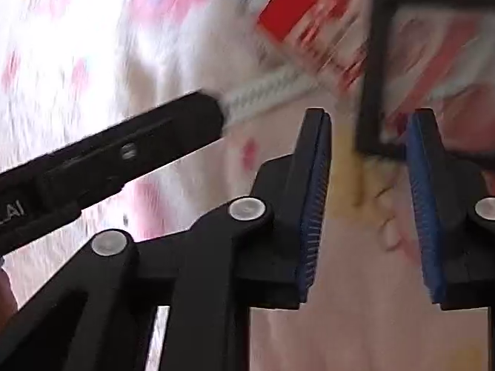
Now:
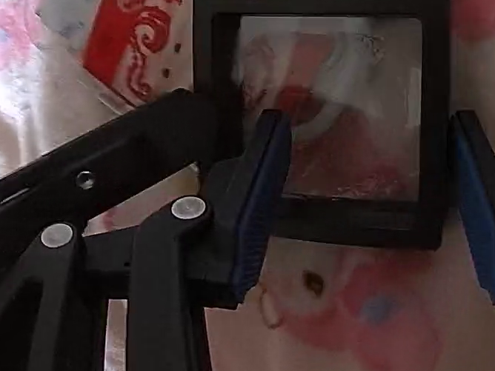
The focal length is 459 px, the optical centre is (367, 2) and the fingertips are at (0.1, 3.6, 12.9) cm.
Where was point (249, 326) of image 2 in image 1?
[365, 252]
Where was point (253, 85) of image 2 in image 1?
[409, 54]
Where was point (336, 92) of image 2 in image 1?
[474, 63]
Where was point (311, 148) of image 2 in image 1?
[447, 101]
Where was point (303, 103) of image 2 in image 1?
[449, 68]
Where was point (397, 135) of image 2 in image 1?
out of view
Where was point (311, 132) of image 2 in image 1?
[450, 89]
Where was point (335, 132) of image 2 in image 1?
[468, 91]
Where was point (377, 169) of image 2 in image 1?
out of view
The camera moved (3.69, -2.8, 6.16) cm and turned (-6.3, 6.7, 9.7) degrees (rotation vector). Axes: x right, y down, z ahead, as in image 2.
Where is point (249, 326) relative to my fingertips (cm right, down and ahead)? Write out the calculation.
Same point in image 1: (365, 252)
Lens distortion: too large to triangulate
Depth by eye ≈ 13.2 cm
Right of the camera ≈ -4.3 cm
Down from the camera ≈ 11.8 cm
From the fingertips = (right, down, depth) − fingertips = (-4.3, 11.8, 13.2) − (0.1, 3.6, 12.9) = (-4.4, 8.2, 0.3) cm
Between the fingers? no
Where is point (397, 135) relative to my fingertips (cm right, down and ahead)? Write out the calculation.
Same point in image 1: out of view, so can't triangulate
Depth by eye ≈ 12.1 cm
Right of the camera = (x − centre x) × depth ÷ focal length = (397 − 367) × 12.1 ÷ 459 = 0.8 cm
Down from the camera = (y − centre y) × depth ÷ focal length = (135 − 2) × 12.1 ÷ 459 = 3.5 cm
From the fingertips = (right, down, depth) − fingertips = (0.8, 3.5, 12.1) − (0.1, 3.6, 12.9) = (0.7, -0.1, -0.8) cm
Between the fingers? yes
